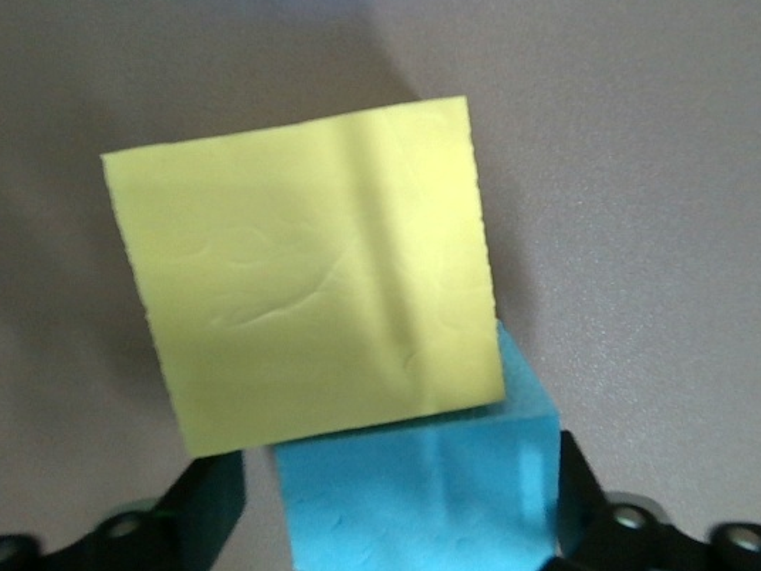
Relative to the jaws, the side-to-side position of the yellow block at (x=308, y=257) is 12 millimetres to the left.
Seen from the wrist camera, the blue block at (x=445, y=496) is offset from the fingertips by 13 millimetres to the right.
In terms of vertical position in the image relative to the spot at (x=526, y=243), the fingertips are further down.
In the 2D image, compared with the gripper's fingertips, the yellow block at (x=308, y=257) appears higher.
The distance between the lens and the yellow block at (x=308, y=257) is 100 millimetres.
